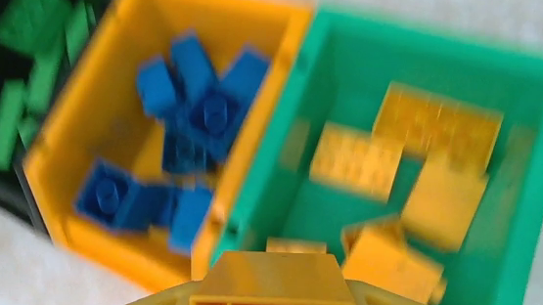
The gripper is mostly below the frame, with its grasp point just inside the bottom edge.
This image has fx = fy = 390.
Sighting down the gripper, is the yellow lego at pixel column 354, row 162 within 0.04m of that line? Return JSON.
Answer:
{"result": false}
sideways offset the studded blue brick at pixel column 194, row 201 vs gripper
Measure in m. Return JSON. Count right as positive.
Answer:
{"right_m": -0.039}
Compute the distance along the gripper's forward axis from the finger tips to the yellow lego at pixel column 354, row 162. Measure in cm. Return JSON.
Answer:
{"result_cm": 13.8}
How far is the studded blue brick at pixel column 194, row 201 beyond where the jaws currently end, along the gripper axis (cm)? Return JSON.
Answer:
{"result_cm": 13.0}
